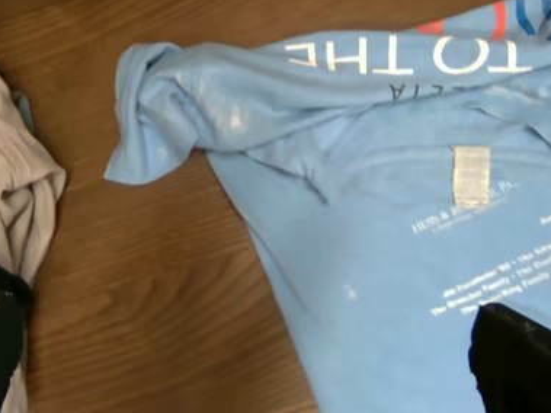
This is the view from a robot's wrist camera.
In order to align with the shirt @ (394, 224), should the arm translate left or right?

right

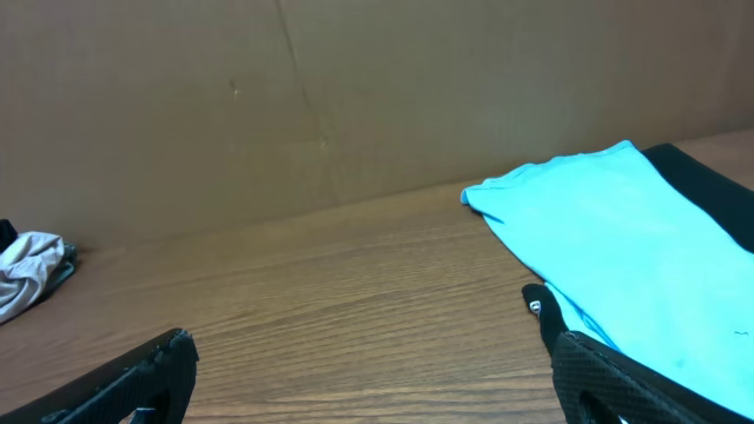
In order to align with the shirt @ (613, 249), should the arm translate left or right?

right

